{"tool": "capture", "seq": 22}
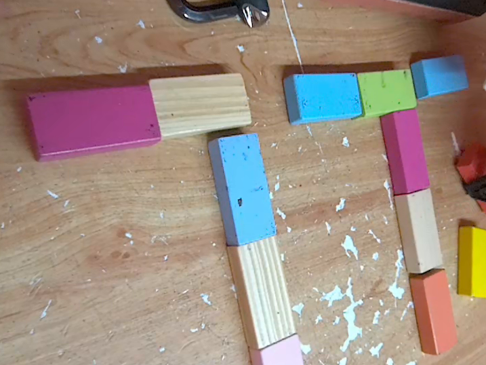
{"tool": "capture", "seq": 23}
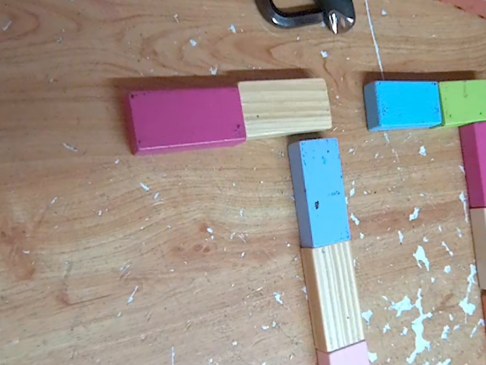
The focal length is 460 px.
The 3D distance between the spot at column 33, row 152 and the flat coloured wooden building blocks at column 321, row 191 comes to 15.6cm.
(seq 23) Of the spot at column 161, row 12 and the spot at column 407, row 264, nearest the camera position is the spot at column 161, row 12.
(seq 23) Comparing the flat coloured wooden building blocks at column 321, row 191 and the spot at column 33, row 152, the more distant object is the flat coloured wooden building blocks at column 321, row 191.
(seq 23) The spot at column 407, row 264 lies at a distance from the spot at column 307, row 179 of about 10.4cm.
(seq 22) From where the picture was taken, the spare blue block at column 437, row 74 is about 38.5cm away.
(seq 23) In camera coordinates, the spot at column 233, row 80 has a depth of 27.3cm.
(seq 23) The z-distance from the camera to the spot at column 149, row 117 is 23.6cm.
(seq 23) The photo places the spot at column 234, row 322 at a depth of 25.6cm.
